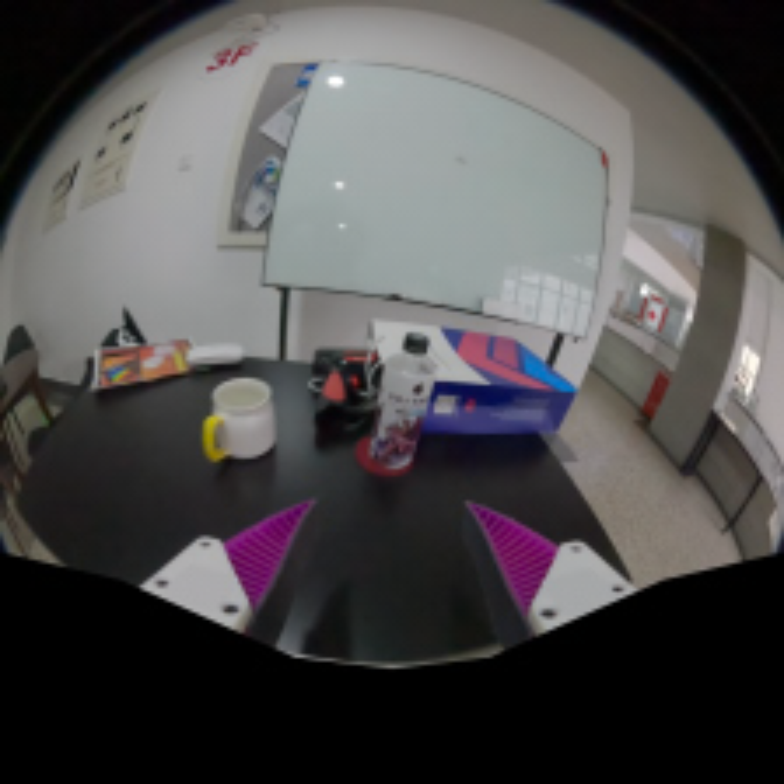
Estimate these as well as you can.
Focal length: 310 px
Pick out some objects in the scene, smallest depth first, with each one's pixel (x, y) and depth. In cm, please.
- white mug: [243, 425], 35.7 cm
- clear plastic bottle: [407, 379], 36.0 cm
- red coaster: [362, 449], 45.9 cm
- blue cardboard box: [488, 383], 51.5 cm
- black and red device: [341, 376], 55.5 cm
- whiteboard: [404, 183], 77.0 cm

